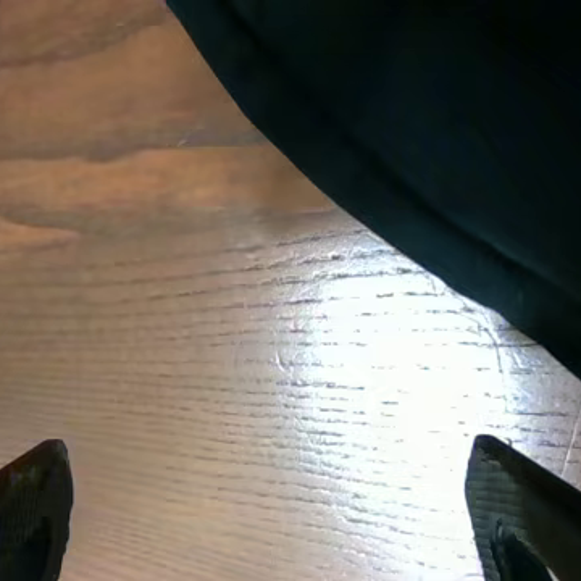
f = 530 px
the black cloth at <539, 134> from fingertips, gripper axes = Right 49 millimeters; up 57 millimeters; forward 25 millimeters.
